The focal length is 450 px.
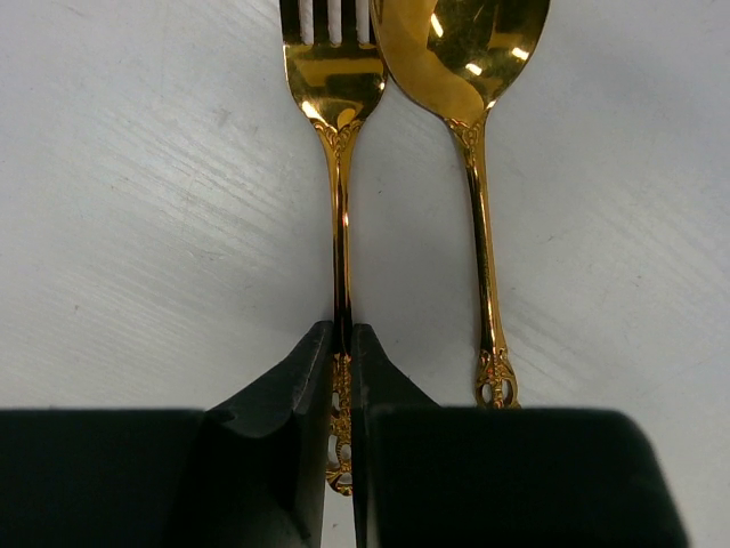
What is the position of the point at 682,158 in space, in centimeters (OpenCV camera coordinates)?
(9.4, -3.6, 12.8)

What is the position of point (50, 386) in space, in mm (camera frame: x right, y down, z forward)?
(-111, 37, 157)

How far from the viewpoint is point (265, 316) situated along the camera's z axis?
14.7 cm

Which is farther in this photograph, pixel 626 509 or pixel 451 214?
pixel 451 214

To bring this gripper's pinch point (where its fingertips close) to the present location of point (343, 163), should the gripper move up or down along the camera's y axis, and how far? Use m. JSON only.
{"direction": "up", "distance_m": 0.050}

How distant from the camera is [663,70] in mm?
118

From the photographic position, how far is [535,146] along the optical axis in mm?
126

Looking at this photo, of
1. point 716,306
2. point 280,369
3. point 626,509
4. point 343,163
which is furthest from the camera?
point 716,306

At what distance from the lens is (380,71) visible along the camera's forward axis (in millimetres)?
114

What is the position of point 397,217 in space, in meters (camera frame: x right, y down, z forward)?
(0.011, -0.019, 0.133)

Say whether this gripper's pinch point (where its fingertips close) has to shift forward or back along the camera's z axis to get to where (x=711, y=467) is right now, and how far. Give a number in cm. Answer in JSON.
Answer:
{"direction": "forward", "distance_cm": 3.1}

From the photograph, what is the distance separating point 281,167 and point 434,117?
45mm

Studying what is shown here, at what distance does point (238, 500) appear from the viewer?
0.172ft

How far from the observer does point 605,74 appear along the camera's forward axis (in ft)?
0.387

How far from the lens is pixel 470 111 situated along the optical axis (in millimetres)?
118

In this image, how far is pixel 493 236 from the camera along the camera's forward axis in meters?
0.137

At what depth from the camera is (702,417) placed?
17.0cm

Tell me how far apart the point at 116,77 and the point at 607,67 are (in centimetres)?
13.0

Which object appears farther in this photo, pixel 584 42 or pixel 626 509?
pixel 584 42

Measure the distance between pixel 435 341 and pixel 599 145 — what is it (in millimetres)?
78

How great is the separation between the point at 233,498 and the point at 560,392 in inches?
5.66

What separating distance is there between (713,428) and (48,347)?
0.249 m

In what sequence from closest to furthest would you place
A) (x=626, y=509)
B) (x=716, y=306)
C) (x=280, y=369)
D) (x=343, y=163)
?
1. (x=626, y=509)
2. (x=280, y=369)
3. (x=343, y=163)
4. (x=716, y=306)

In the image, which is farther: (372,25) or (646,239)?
(646,239)

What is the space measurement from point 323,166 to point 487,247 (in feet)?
0.181

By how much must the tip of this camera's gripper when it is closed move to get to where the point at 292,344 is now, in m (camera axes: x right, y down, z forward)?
(-0.017, 0.004, 0.002)

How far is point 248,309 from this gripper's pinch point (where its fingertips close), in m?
0.032
